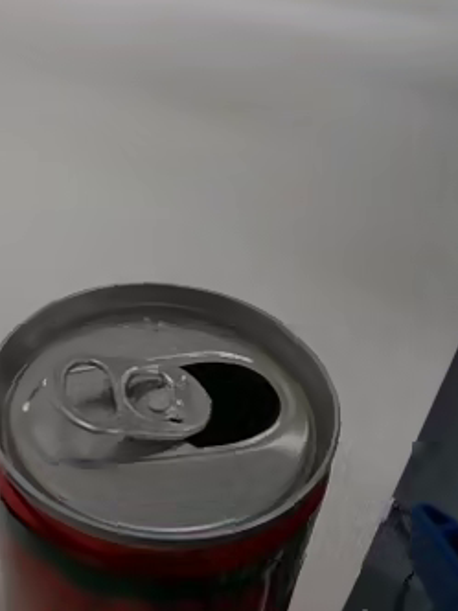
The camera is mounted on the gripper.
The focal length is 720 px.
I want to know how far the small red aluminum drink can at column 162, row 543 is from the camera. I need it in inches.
3.6 inches.

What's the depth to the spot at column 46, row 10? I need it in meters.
0.589 meters.

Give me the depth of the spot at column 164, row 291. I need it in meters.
0.126 meters.

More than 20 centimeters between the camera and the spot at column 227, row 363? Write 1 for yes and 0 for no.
0

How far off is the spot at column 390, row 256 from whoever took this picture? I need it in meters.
0.339 meters.

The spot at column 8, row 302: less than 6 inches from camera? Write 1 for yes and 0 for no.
0

